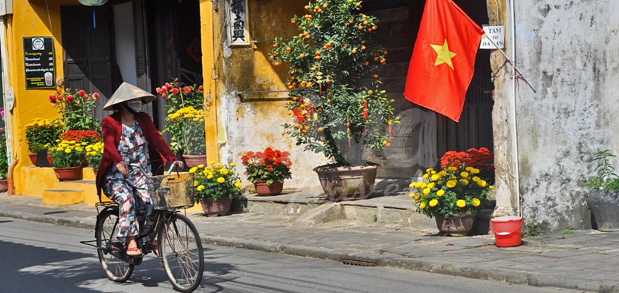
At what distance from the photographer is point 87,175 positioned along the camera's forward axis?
1742 centimetres

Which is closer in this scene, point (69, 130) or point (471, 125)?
point (471, 125)

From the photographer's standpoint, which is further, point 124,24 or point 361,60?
point 124,24

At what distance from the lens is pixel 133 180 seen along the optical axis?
7.84 metres

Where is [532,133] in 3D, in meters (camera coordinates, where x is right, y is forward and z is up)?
(2.70, 9.88, 0.16)

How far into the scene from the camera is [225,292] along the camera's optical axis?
7445 millimetres

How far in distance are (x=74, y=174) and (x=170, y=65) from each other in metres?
3.15

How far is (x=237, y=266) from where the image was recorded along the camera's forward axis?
9.05 meters

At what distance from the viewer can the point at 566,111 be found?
9.89 meters

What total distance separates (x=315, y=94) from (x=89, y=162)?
646cm

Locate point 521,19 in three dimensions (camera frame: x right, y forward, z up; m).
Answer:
(2.56, 9.82, 1.53)

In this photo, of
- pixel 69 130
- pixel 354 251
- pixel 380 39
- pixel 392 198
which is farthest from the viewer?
pixel 69 130

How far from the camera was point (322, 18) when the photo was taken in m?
12.2

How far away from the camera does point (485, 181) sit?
32.9 ft

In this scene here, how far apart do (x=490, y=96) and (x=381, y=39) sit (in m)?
2.64

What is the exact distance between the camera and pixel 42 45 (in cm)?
1905

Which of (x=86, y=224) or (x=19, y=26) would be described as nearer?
(x=86, y=224)

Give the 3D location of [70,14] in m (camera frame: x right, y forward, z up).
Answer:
(-5.67, 19.33, 3.12)

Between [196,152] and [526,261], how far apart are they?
829 cm

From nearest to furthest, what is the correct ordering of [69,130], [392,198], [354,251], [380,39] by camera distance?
[354,251]
[392,198]
[380,39]
[69,130]

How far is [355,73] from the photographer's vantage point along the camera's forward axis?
41.4 ft

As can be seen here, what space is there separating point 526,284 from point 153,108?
41.7 ft

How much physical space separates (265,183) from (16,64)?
833 centimetres
